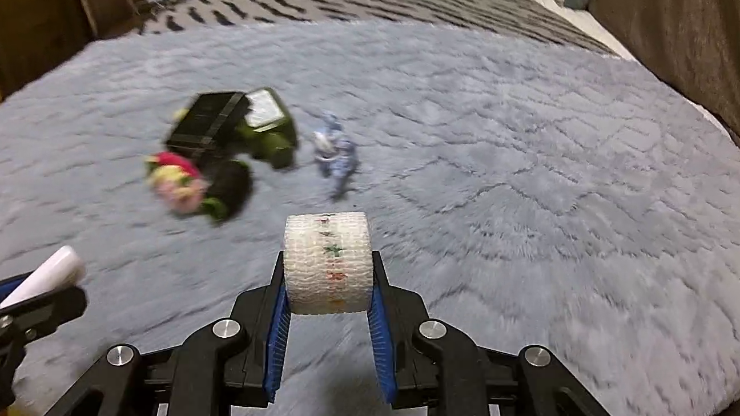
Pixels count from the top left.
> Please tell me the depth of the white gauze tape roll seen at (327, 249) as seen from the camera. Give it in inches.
Depth: 4.0 inches.
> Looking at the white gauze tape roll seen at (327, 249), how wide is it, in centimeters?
Maybe 2.6 centimeters.
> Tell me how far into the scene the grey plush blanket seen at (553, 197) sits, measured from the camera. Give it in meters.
Roughly 0.237 meters.
